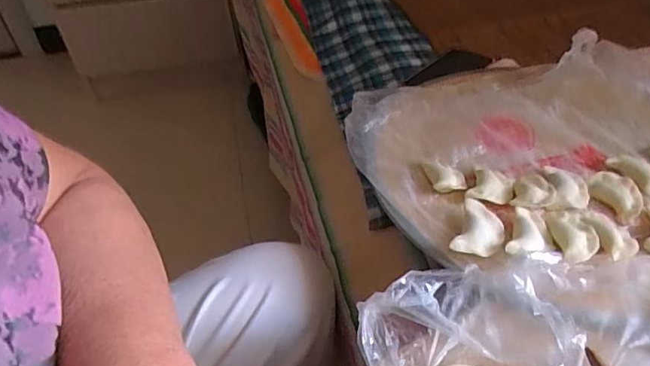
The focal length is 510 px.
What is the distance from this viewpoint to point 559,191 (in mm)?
416

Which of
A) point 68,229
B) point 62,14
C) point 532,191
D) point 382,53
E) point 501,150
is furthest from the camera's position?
point 62,14

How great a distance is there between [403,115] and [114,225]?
1.081 feet

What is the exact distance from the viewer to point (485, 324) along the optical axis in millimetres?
332

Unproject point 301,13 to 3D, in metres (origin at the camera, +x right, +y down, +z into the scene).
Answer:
(-0.043, -0.328, 1.015)

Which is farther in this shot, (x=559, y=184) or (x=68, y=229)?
(x=559, y=184)

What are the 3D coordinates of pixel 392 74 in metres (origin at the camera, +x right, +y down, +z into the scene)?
(0.100, -0.157, 0.747)

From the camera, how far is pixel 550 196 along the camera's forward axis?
412mm

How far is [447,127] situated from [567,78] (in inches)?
5.70

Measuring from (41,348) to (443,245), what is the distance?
0.872 feet

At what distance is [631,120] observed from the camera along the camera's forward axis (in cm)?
50.3

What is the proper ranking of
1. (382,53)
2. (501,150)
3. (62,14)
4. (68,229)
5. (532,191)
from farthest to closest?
1. (62,14)
2. (382,53)
3. (501,150)
4. (532,191)
5. (68,229)

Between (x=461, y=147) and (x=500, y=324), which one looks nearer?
(x=500, y=324)

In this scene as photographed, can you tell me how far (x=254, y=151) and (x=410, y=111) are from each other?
4.189ft

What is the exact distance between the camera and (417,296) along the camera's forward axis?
31.4cm

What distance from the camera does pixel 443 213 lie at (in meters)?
0.413

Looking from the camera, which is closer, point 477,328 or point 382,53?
point 477,328

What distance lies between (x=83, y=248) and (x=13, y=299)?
0.175 feet

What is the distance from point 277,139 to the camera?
3.520 feet

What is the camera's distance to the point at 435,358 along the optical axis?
321 mm

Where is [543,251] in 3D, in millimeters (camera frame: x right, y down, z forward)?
(160, 50, 364)

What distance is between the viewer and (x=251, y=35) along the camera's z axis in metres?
1.338

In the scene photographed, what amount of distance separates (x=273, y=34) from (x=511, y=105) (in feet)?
1.979
